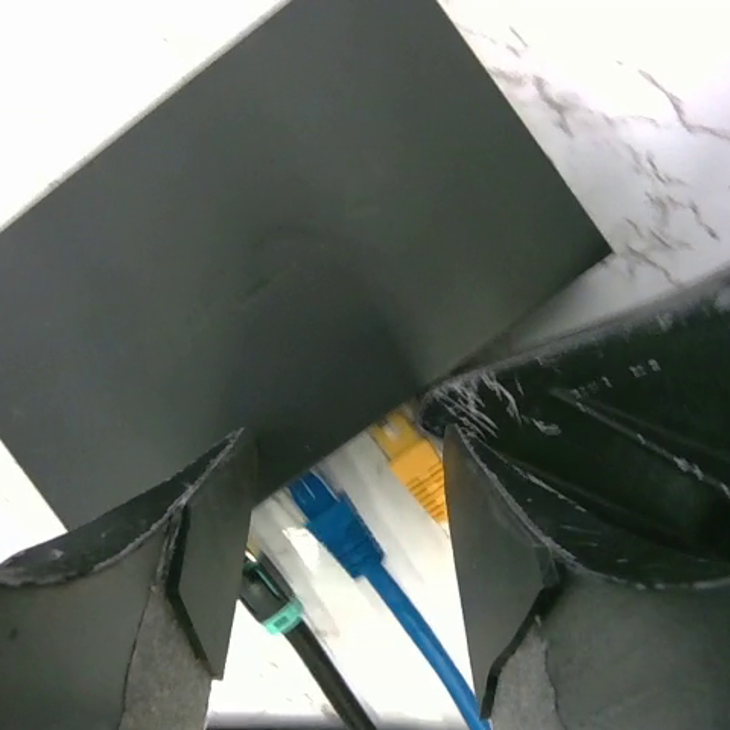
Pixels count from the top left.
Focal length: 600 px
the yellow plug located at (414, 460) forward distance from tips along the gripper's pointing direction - 0.006m
